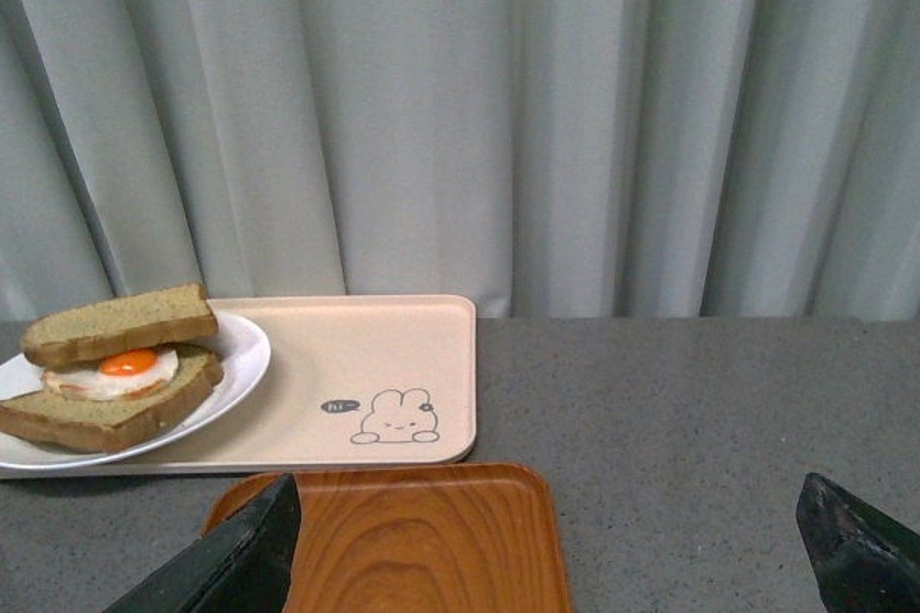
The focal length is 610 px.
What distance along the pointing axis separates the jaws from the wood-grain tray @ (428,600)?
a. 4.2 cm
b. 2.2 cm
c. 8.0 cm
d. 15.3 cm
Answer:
d
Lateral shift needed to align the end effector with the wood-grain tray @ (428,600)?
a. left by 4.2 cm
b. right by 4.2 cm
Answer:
a
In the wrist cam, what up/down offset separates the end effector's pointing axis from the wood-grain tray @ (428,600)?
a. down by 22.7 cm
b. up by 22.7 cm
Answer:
a
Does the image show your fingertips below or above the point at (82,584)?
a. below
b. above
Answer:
b
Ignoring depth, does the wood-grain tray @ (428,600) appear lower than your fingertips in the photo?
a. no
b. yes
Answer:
b
